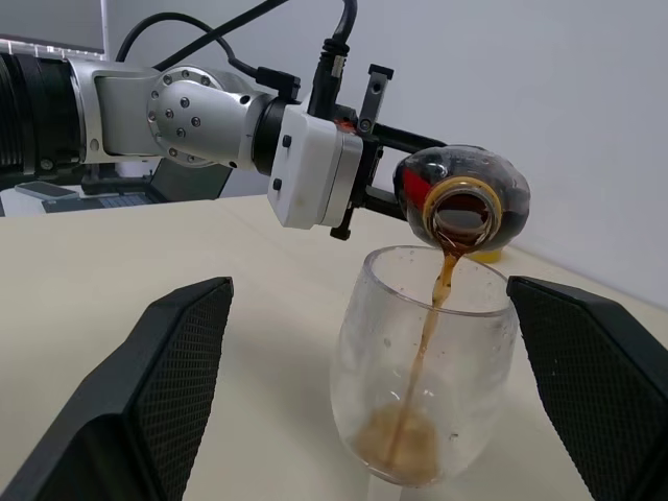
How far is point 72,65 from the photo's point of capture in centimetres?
22.3

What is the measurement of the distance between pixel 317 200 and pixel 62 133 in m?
0.146

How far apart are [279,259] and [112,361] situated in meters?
0.468

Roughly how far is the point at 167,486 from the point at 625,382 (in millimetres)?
74

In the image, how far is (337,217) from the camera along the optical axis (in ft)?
0.663

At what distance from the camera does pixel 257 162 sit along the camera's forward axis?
0.795 feet

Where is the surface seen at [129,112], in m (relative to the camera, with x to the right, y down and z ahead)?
(-0.115, -0.079, 0.237)

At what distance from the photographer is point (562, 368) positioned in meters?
0.079

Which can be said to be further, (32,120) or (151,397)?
(32,120)

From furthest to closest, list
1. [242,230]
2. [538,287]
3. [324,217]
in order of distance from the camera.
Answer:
[242,230]
[324,217]
[538,287]

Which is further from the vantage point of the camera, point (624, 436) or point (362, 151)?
point (362, 151)

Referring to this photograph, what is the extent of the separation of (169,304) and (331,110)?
14.8 centimetres

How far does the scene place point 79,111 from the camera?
22.2cm

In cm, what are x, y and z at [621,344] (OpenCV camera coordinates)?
(4.7, 1.5, 6.5)

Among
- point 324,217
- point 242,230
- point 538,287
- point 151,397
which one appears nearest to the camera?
point 151,397

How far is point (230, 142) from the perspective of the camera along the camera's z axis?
0.237 m

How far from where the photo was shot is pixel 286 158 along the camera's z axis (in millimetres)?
196

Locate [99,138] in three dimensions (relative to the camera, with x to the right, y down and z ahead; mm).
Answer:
(-131, -63, 234)

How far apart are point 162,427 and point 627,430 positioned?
0.234 ft

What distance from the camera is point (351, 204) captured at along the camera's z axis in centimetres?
20.9

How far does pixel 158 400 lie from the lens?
0.062 m

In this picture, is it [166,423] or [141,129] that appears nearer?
[166,423]
